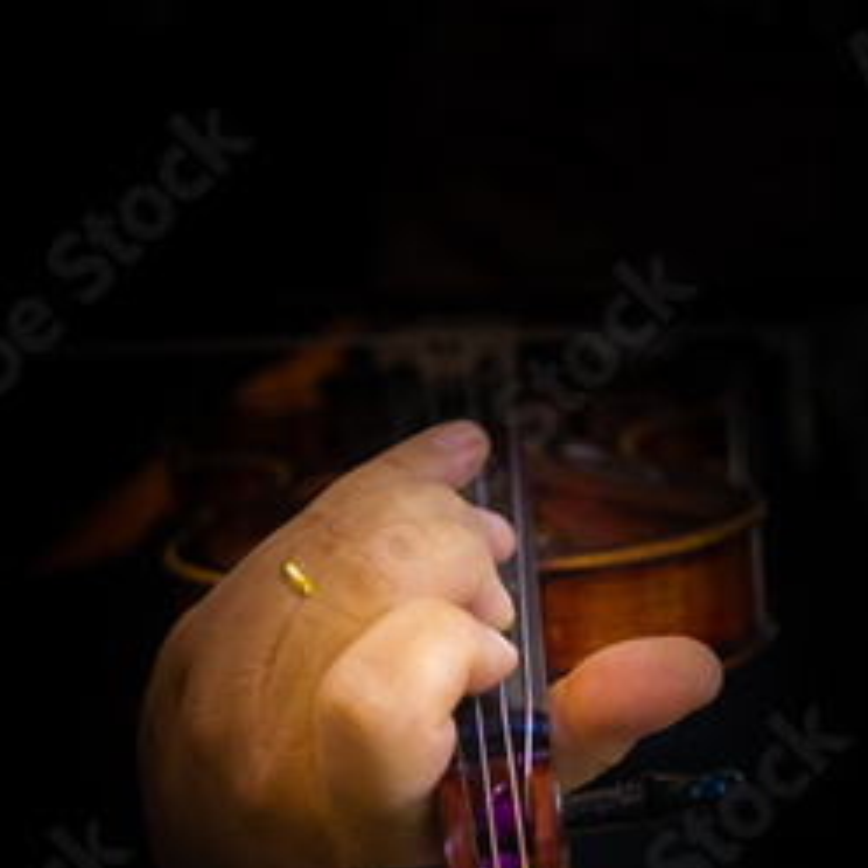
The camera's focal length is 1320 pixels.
What's the distance from my viewpoint to the wooden violin body seen at <579, 551>? Use mm. Roughly is fine. Say it as you would aloud. Three hundred fifty millimetres
What's the camera's distance to the point at <390, 547>? Use mm. Roughly is fine. Say it as you would aloud. Two hundred forty-two millimetres
Tell me the distance from the viewpoint to the point at <22, 824>. Use mm. Roughly is fine. Say it as you would aloud. Three hundred twenty-four millimetres
Compute the depth of the point at <285, 778> in camera coordinates. Use mm. Roughly is fine. Say it as you would aloud. Two hundred forty-three millimetres
What's the distance to the point at <463, 810> from the camera position? Use mm. Roughly is fine. Say it as you would aloud. Two hundred thirty-two millimetres
what is distance between the wooden violin body seen at <579, 551> and the point at <463, 810>
Use mm. Roughly is fine. Say it as you would aloud. One hundred twenty-six millimetres
